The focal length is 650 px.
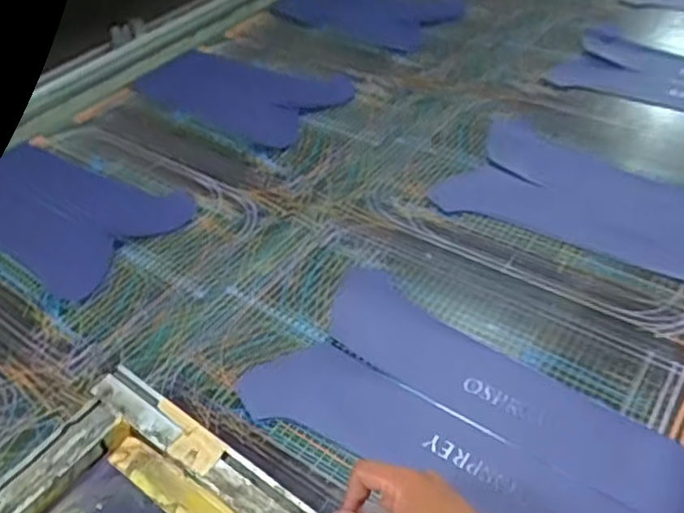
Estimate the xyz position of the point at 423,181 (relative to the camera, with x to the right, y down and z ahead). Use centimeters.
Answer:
(11.8, -10.8, 93.8)

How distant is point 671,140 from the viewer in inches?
38.11

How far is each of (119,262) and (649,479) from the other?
0.664 meters

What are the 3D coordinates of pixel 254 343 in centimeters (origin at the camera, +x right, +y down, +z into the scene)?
(-10.1, 10.1, 75.1)

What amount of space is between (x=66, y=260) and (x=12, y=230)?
11.5cm

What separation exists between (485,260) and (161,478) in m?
0.458

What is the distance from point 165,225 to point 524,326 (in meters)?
0.505

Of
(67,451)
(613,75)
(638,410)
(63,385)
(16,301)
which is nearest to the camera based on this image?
(67,451)

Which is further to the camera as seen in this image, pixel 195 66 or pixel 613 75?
pixel 195 66

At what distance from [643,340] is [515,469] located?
0.731 ft

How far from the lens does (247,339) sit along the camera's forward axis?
0.757m

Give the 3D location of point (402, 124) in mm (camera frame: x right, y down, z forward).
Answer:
(97, -210, 1036)

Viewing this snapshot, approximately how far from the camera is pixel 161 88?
3.863 feet

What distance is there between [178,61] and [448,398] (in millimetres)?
892

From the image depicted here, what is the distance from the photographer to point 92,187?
100.3 cm

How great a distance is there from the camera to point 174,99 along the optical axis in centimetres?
115.1

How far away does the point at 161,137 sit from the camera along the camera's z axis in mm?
1080

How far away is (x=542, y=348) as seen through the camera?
2.331 feet

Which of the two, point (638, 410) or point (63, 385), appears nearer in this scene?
point (638, 410)

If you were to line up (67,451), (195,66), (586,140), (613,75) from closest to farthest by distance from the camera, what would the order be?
(67,451) → (586,140) → (613,75) → (195,66)

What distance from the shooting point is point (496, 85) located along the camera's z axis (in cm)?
109.8

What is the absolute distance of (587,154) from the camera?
93.5 cm

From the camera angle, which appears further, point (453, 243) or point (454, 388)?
point (453, 243)
